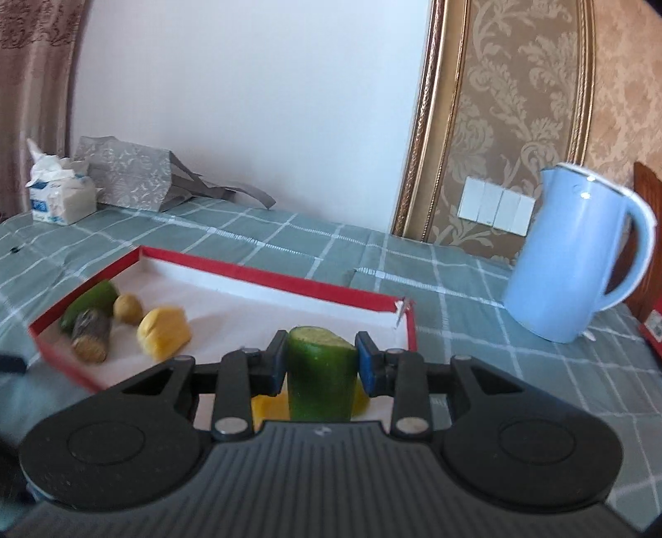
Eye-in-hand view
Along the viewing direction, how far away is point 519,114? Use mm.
498

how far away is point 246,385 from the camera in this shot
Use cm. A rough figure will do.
7

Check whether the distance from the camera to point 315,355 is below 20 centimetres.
Yep

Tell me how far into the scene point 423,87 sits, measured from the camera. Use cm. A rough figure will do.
52

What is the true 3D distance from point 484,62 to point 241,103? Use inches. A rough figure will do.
23

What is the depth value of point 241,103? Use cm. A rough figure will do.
71

